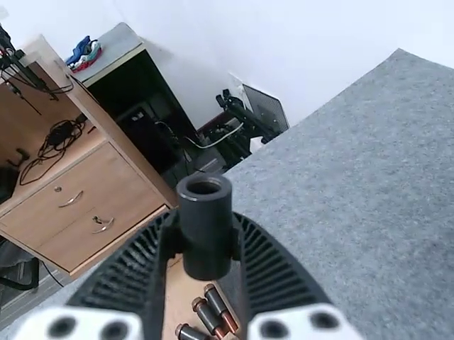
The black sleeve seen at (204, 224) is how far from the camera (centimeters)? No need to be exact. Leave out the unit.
11
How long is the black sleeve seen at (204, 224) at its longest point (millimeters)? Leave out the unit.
42
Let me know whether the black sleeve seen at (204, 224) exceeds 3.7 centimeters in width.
No
